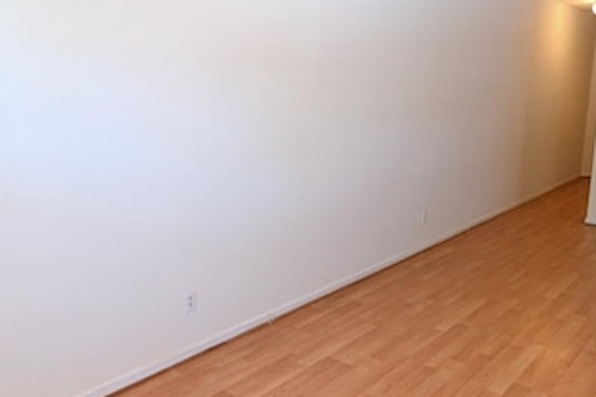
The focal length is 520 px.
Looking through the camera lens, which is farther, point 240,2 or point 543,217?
point 543,217

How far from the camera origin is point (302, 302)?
370 centimetres

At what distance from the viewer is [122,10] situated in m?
2.44

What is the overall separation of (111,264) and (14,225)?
1.60 ft

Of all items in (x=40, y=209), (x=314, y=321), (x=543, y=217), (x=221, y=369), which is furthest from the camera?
(x=543, y=217)

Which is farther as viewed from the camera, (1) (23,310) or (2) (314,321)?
(2) (314,321)

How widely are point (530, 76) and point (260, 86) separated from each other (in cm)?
444

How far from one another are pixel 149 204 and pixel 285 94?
1127 millimetres

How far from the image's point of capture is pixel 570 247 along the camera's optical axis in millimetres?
5013

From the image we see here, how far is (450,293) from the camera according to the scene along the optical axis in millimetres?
3916

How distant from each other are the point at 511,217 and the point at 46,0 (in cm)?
536

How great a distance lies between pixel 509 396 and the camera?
261 centimetres

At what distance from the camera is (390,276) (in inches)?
169

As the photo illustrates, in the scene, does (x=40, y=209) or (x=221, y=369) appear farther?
(x=221, y=369)

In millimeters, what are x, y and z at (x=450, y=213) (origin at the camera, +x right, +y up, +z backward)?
(1554, -161, -5224)

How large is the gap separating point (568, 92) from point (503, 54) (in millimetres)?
2429

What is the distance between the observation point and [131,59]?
2512mm

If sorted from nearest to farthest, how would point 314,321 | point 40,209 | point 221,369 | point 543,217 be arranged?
point 40,209, point 221,369, point 314,321, point 543,217

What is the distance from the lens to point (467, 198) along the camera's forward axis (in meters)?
5.47

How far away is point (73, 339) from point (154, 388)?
0.51 m

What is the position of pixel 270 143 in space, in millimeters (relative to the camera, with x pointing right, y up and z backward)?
(-158, 331, -3230)

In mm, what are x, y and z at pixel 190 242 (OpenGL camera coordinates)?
(-578, -244, -2898)

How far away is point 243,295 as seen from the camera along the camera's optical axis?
10.7 ft
